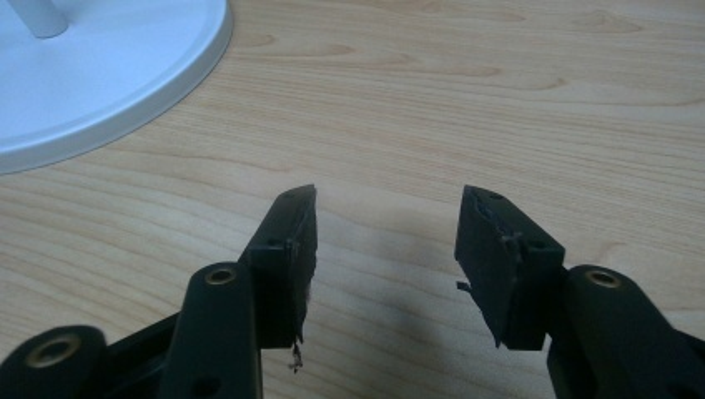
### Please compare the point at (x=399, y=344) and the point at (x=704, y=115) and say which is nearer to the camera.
point at (x=399, y=344)

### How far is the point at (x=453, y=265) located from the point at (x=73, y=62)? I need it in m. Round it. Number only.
0.23

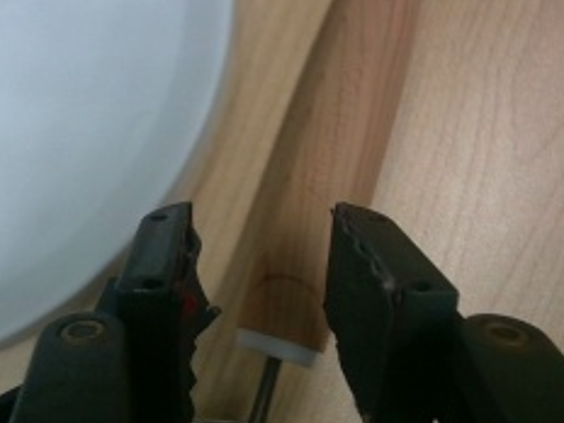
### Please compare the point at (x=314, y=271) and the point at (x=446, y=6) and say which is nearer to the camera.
point at (x=314, y=271)

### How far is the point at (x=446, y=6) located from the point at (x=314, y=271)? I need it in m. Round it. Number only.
0.09

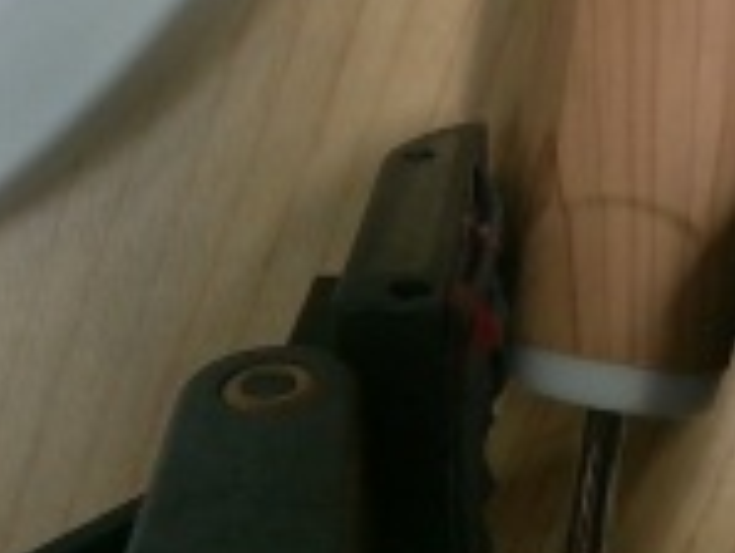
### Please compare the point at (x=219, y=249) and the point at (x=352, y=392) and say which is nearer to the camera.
point at (x=352, y=392)

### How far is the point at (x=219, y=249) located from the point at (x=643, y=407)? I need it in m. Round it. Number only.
0.05

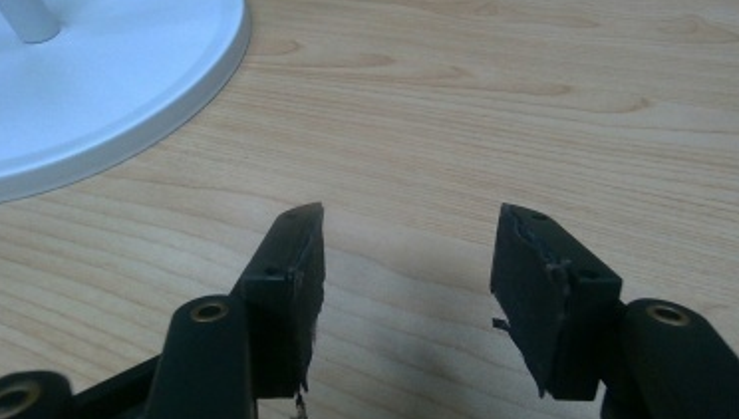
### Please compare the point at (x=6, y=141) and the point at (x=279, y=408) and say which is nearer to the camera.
point at (x=279, y=408)

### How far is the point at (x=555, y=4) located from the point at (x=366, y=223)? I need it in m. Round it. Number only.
0.18

